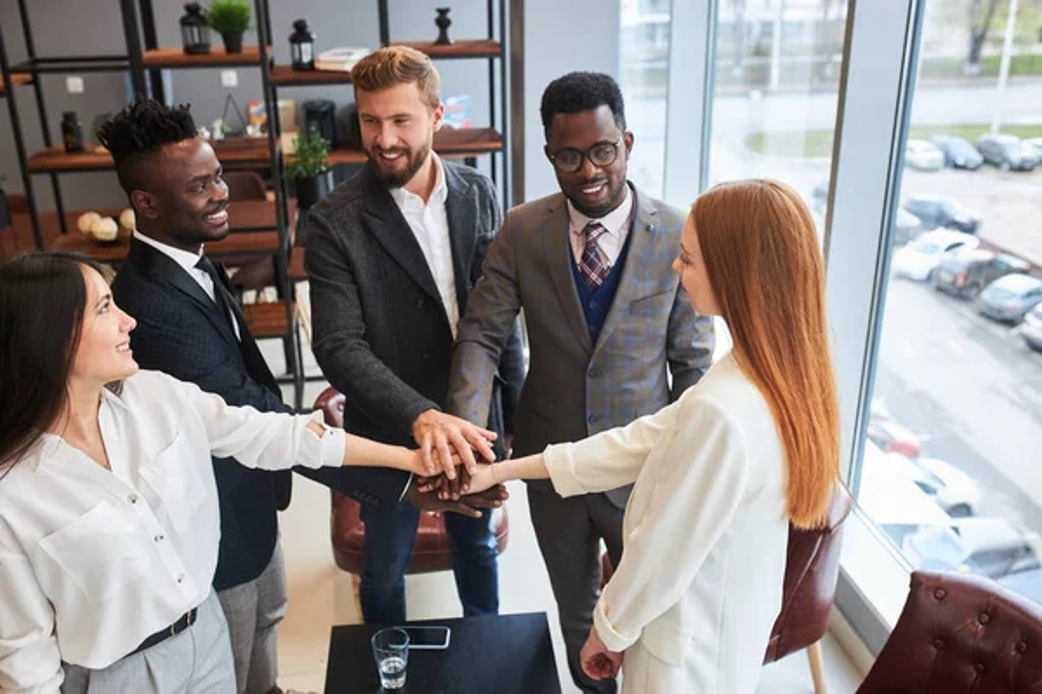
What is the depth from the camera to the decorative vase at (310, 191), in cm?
500.8
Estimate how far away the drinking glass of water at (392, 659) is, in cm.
211.7
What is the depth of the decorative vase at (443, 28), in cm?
447.9
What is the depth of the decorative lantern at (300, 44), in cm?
441.4
